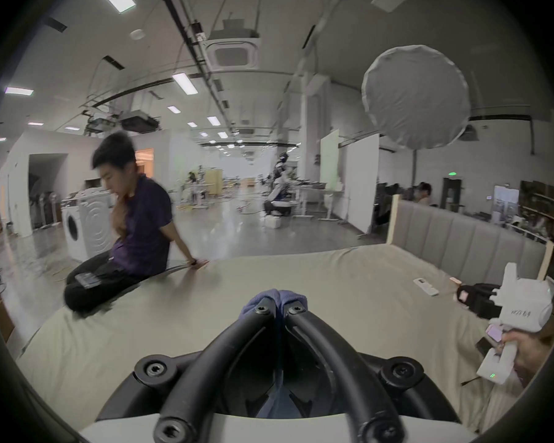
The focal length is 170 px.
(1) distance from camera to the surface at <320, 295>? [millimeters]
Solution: Roughly 707 mm.
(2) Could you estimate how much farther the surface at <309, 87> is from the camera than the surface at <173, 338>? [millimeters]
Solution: My estimate is 3115 mm.
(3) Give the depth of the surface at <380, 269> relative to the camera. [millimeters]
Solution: Estimated at 909 mm.
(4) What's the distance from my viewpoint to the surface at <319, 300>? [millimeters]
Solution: 674 mm from the camera.
